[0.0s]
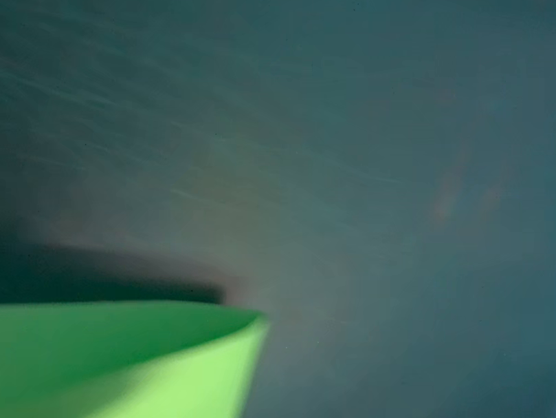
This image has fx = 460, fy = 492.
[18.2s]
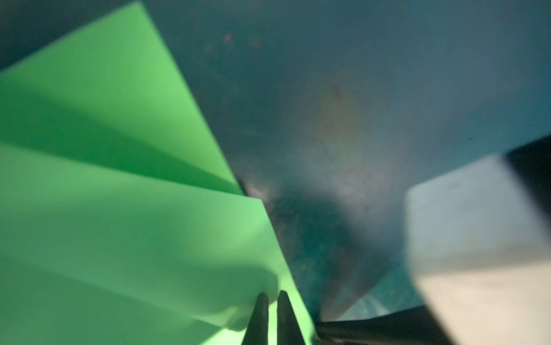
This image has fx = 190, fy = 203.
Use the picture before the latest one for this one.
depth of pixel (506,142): 27.7cm.
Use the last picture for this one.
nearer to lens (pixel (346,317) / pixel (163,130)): Pixel (163,130).
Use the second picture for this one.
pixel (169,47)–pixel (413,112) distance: 13.7cm.
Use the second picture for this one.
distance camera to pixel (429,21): 11.1cm.
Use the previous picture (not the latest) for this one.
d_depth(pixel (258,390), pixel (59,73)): 9.2cm.
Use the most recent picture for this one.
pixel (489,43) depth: 14.3cm.
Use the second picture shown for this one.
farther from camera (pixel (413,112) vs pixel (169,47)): Pixel (413,112).
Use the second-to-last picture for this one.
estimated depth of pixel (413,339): 27.4cm.
